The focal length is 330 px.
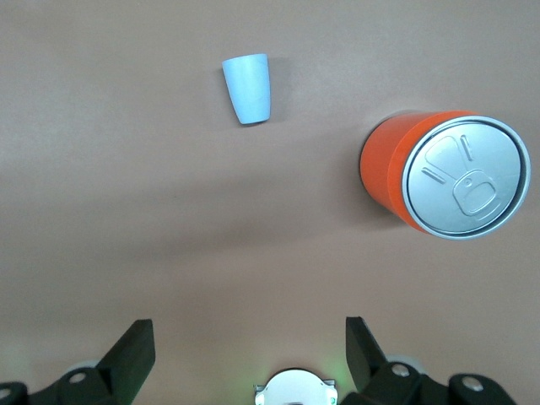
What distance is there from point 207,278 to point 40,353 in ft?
1.481

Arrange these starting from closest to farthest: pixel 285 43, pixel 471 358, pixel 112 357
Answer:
pixel 112 357
pixel 285 43
pixel 471 358

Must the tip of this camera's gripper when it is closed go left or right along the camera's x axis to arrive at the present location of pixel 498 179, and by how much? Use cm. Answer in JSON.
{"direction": "right", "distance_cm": 30.5}

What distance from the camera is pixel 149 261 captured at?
2.261ft

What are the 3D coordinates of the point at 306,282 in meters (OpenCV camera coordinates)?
(0.073, 0.166, 0.690)

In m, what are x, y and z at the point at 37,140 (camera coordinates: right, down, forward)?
(-0.459, -0.124, 0.632)

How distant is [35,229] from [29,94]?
27.2 centimetres

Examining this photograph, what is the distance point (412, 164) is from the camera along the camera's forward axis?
1.385 ft

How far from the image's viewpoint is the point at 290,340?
72.6cm

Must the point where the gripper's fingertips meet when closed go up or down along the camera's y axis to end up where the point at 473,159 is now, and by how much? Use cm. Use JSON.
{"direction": "up", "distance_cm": 11.6}

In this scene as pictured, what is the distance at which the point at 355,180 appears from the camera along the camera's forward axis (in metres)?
0.634

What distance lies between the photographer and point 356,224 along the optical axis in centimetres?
65.5

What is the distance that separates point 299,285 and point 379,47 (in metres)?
0.483

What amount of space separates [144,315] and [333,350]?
429 millimetres

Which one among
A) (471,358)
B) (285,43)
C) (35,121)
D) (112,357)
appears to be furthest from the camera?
(471,358)

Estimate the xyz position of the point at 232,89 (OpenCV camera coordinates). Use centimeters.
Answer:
(-6.7, -19.4, 55.4)

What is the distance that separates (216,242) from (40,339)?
19.26 inches

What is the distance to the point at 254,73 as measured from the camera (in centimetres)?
52.9

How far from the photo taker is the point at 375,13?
56.1 centimetres

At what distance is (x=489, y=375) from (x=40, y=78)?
3.680 ft

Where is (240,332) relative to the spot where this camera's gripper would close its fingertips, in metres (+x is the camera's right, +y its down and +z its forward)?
(-0.059, 0.226, 0.561)

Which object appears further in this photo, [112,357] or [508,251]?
[508,251]

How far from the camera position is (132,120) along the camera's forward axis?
618mm

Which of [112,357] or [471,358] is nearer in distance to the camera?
[112,357]

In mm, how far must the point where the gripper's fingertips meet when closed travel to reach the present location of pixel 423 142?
352

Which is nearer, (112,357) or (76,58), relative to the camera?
(112,357)

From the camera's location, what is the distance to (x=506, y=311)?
2.266ft
